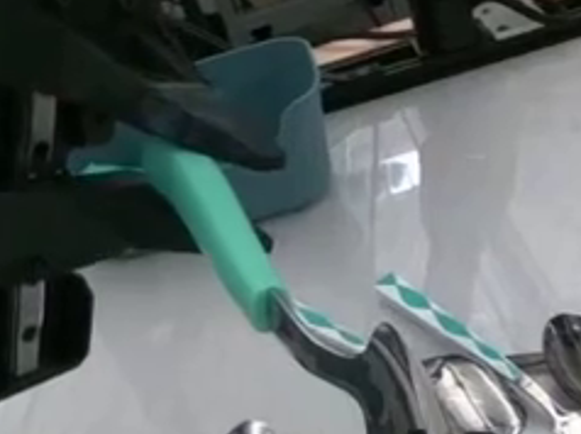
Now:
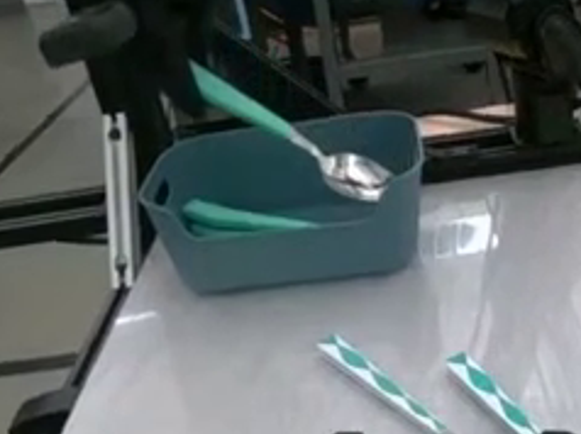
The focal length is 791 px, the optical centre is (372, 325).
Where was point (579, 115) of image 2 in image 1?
[479, 15]
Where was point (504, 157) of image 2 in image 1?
[408, 70]
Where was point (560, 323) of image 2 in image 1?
[488, 227]
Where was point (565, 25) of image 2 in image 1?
out of view
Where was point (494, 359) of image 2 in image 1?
[426, 275]
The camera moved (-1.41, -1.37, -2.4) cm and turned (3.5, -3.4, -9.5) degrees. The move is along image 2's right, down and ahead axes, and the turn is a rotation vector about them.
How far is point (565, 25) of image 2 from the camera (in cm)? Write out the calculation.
Match in image 1: out of view, so can't triangulate
Depth by eye ≈ 64.1 cm
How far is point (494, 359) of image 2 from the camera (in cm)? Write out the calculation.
Match in image 1: (426, 275)
Lens distortion: small
Corrected for the turn = (426, 275) rotated by (-3.5, 3.4, 9.5) degrees = (477, 337)
Parallax in y = 337 − 359 = -22 px
Pixels from centre = 337 − 325 = 12 px
Depth = (focal length × move down − pixels from centre × move ahead) / parallax = (791 × (-1.37) − 12 × (-2.4)) / (-22) = (-1083.67 − (-28.8)) / (-22) = -1054.87 / (-22) = 47.9 cm
